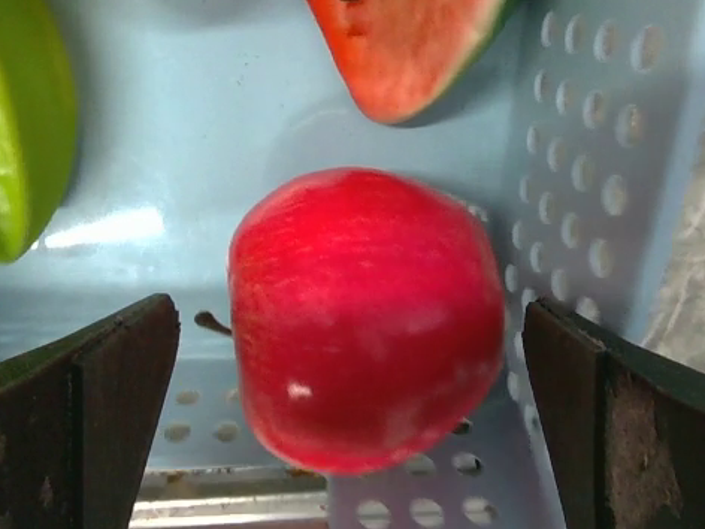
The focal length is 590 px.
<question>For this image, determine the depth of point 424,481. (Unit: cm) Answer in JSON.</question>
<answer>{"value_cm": 16.4}</answer>
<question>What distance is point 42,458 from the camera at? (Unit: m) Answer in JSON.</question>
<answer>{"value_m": 0.088}</answer>
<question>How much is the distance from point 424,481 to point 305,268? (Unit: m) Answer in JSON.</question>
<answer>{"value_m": 0.072}</answer>
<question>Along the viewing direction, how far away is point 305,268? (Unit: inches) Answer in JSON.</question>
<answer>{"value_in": 5.4}</answer>
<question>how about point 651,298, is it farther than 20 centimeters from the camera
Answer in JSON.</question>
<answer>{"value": false}</answer>
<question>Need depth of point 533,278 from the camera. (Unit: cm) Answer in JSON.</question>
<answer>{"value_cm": 16.8}</answer>
